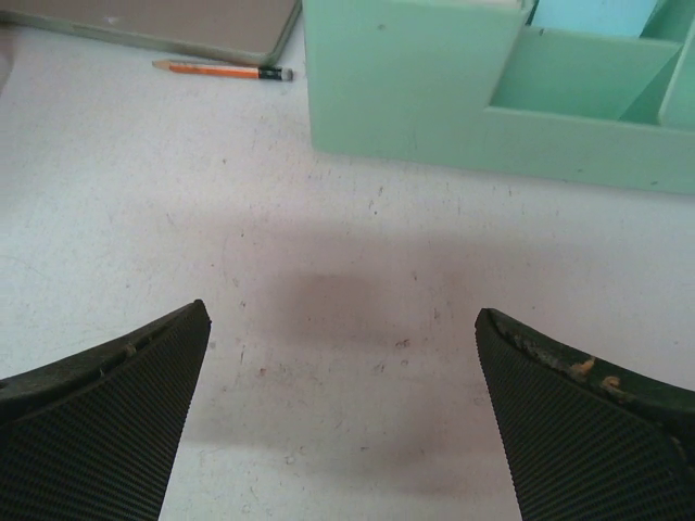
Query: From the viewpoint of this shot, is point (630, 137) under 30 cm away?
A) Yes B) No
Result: A)
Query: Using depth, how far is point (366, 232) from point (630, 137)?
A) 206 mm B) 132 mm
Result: B)
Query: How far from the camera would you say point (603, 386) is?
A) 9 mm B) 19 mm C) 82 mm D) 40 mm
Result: C)
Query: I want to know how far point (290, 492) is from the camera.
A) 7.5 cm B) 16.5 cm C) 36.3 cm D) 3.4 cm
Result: B)
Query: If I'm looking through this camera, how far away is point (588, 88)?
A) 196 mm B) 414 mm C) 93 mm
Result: A)
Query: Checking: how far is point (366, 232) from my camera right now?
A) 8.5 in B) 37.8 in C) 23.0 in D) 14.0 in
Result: A)
